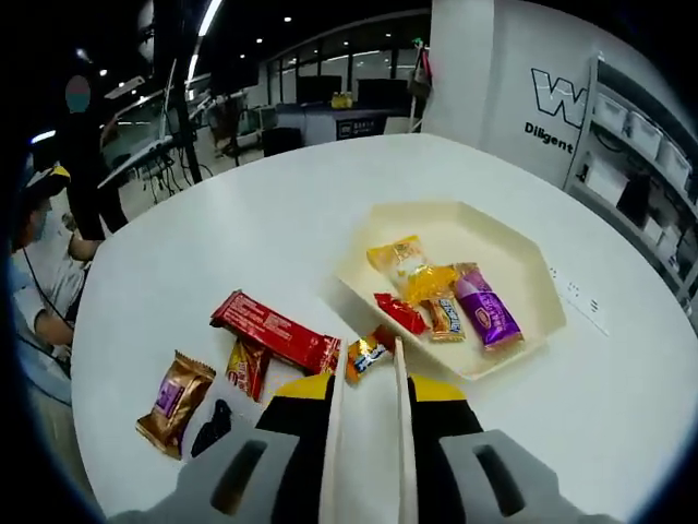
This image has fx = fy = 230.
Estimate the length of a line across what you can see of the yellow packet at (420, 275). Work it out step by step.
Physical size ≈ 6.3 cm
Endpoints: (391, 244), (441, 297)
Size in the image = √((441 − 391)² + (297 − 244)²) = 73 px
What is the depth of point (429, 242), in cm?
24.6
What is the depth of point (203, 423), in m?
0.099
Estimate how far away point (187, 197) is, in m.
0.363
